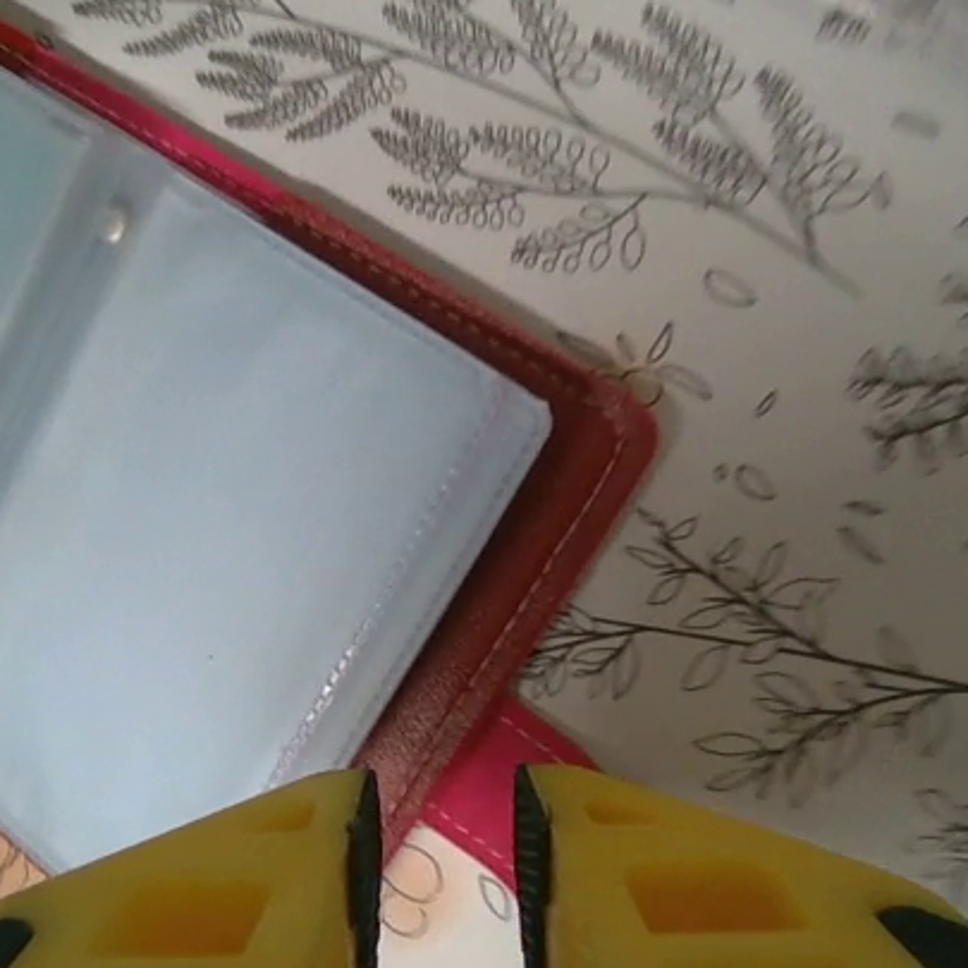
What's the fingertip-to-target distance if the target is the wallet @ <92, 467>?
6.7 centimetres

